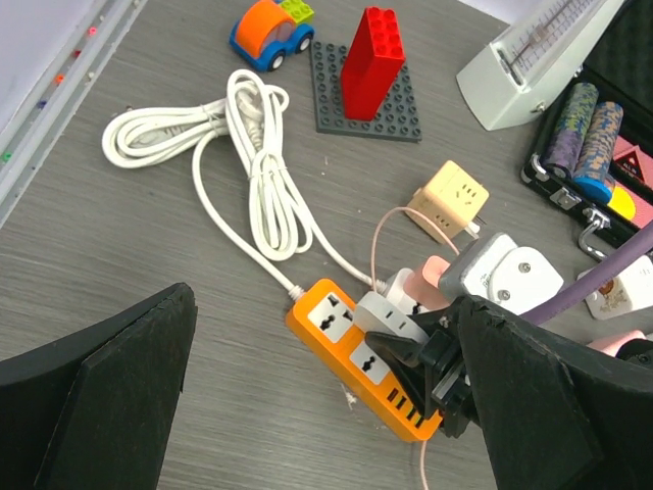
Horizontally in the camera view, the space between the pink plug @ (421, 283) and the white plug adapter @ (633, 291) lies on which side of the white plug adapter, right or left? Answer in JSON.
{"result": "left"}

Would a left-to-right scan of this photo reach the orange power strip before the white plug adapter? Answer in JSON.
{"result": "yes"}

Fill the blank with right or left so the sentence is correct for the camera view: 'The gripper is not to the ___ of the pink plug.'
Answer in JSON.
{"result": "right"}

